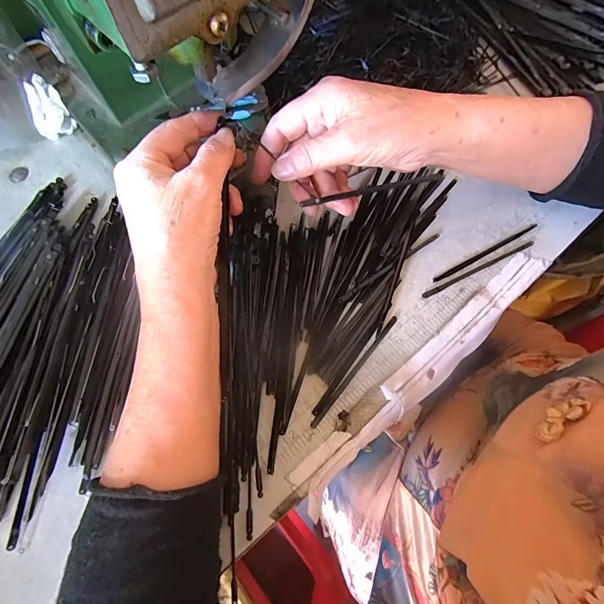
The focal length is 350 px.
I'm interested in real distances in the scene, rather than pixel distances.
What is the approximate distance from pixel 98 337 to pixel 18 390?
60 millimetres

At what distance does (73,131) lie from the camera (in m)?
0.340

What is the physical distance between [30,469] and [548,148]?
404 millimetres

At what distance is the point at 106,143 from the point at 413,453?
1.319 ft

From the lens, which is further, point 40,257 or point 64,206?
point 64,206

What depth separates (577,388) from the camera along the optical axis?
0.719ft

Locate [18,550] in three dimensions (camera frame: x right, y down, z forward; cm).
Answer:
(-17.7, 15.5, 21.7)

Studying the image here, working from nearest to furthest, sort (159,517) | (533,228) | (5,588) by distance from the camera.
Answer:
(159,517)
(5,588)
(533,228)

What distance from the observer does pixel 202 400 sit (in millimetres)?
181

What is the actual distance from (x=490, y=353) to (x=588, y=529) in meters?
0.273

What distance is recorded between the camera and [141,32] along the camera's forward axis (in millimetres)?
148

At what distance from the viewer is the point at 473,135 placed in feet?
0.716

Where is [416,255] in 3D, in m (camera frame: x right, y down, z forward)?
(0.093, -0.038, 0.280)

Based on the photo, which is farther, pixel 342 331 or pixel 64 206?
pixel 64 206

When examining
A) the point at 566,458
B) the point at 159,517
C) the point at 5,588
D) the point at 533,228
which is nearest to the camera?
the point at 159,517

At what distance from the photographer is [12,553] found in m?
0.216

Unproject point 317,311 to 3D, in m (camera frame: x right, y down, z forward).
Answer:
(0.011, 0.008, 0.263)

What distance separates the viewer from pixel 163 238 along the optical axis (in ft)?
0.586

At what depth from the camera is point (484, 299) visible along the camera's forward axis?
0.858 ft

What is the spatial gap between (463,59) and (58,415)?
46.2 centimetres

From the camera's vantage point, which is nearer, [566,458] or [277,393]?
[566,458]

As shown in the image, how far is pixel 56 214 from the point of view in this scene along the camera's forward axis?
0.987 feet

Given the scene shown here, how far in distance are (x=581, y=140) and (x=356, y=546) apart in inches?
15.16
